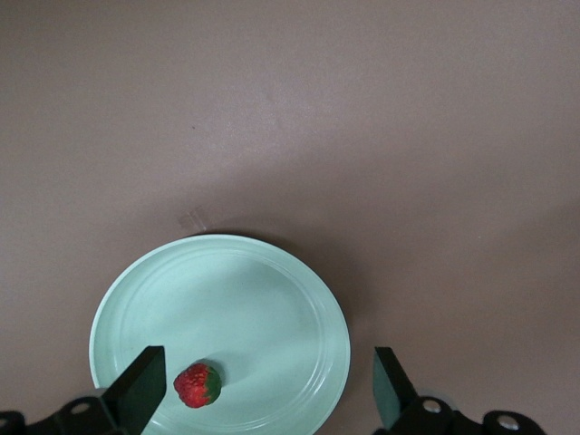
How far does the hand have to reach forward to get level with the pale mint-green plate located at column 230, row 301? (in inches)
4.6 inches
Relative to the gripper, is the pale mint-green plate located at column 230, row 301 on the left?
yep
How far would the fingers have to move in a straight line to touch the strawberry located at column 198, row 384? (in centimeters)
13.6 centimeters
